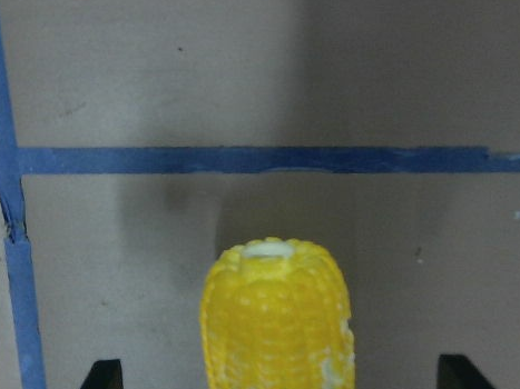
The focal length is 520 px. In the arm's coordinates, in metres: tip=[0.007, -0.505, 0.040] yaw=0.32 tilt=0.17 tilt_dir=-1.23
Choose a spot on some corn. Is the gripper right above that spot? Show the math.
Corn: at (275, 333)
Where the gripper would land: (275, 369)
Error right in the picture ≈ 0.001 m
Error up in the picture ≈ 0.015 m
Picture right, in the arm's axes = (cos(yaw), sin(yaw)) = (cos(0.32), sin(0.32)) = (0.949, 0.315)
Picture up, in the arm's axes = (-sin(yaw), cos(yaw)) = (-0.315, 0.949)
Move = error right × picture right + error up × picture up = 0.001 × (0.949, 0.315) + 0.015 × (-0.315, 0.949) = (-0.004, 0.015) m
Goal = tip + move = (0.007, -0.505) + (-0.004, 0.015) = (0.003, -0.490) m
Length of the move = √((-0.004)² + 0.015²) = 0.016 m
Lined up (within 0.02 m)? 0.016 < 0.02, so yes
